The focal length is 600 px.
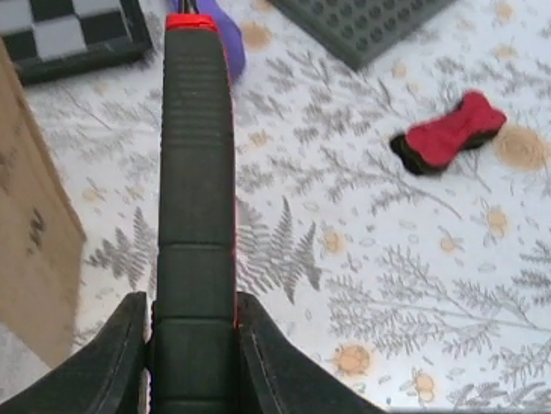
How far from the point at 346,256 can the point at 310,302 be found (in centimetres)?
4.2

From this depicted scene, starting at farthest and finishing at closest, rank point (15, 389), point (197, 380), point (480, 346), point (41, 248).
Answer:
point (480, 346)
point (41, 248)
point (15, 389)
point (197, 380)

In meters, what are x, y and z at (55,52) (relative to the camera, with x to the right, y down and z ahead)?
(-0.169, -0.119, 0.441)

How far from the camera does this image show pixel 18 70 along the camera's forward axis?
0.430 m

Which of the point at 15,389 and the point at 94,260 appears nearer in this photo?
the point at 15,389

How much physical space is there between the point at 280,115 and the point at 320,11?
3.65 inches

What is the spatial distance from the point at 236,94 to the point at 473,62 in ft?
0.628

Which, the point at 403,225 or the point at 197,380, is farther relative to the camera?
the point at 403,225

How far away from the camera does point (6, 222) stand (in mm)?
232

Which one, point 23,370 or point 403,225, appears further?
point 403,225

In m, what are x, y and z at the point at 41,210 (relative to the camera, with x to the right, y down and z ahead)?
(-0.117, 0.002, 0.285)

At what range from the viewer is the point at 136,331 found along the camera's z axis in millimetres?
113

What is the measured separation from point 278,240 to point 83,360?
31.4cm

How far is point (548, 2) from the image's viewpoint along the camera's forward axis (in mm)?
536

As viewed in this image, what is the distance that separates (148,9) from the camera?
49.6 centimetres

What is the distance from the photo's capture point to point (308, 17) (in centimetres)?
48.2

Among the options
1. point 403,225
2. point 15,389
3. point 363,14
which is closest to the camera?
point 15,389

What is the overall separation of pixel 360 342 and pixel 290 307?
0.158ft

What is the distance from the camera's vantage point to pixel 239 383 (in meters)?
0.113

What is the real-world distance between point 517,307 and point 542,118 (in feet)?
0.517

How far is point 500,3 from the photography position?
531 mm

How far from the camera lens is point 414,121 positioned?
465mm

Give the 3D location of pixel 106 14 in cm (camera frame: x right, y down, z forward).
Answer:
(-13.4, -15.3, 46.3)
